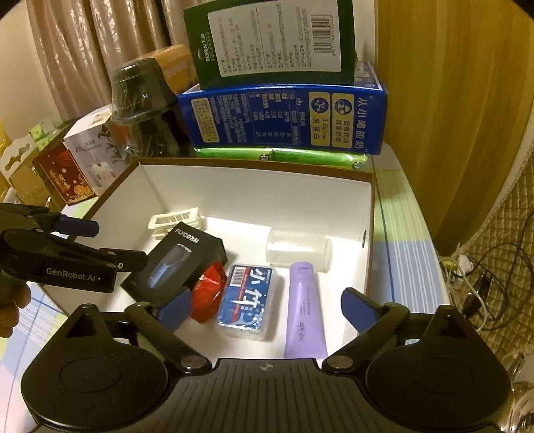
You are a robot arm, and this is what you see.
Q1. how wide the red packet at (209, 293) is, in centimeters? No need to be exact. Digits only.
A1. 3

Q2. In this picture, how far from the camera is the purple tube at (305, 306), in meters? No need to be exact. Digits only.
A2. 0.26

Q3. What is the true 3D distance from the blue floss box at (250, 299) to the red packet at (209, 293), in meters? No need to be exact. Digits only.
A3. 0.05

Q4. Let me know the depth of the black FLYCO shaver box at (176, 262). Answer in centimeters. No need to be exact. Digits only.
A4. 29

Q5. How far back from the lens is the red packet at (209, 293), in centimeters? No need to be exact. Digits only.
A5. 27

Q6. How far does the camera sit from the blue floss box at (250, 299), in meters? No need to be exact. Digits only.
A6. 0.26

